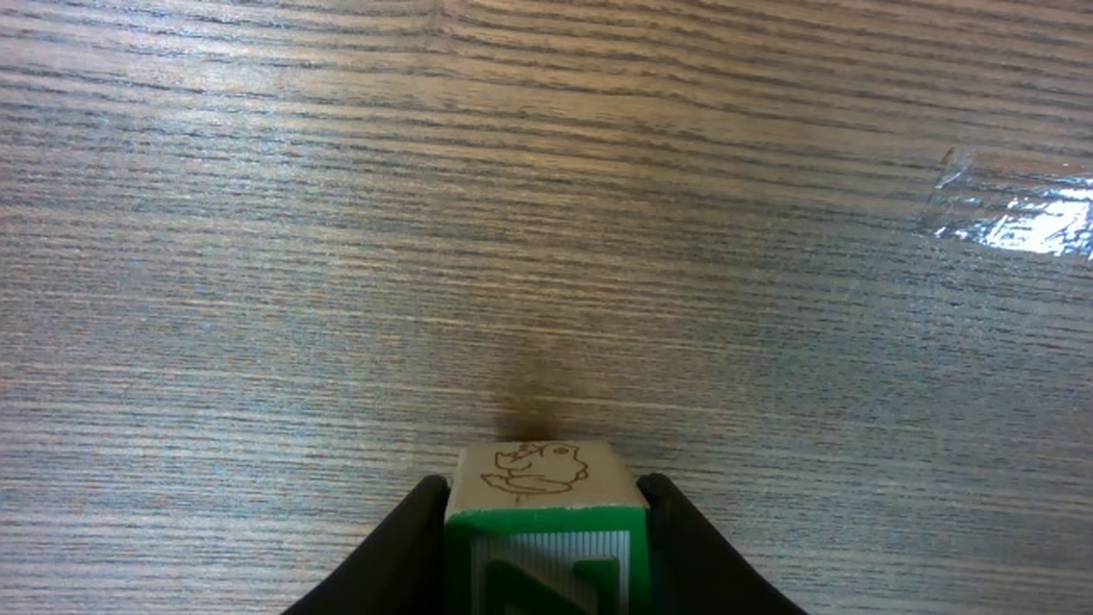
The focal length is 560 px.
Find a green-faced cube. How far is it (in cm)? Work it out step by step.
Position in the image: (543, 518)
Edge pixels: (446, 527), (644, 527)
Span in pixels = 644 - 446 = 198 px
Physical span ≈ 2.8 cm
Depth = focal length × physical span / span in pixels = 560 × 2.8 / 198 = 7.9 cm
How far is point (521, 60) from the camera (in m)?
0.101
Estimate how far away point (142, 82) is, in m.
0.099
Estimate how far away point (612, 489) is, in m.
0.084
